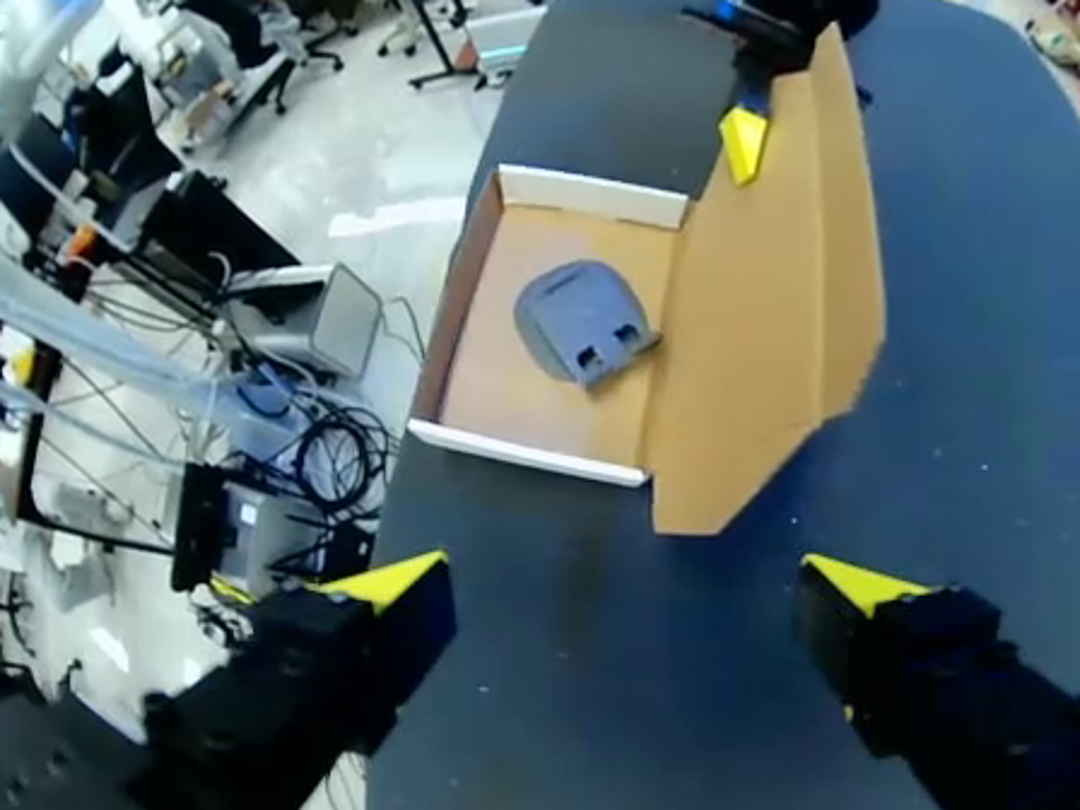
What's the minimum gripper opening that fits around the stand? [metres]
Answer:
0.083
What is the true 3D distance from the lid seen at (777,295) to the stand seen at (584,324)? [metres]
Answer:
0.171
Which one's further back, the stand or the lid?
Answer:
stand
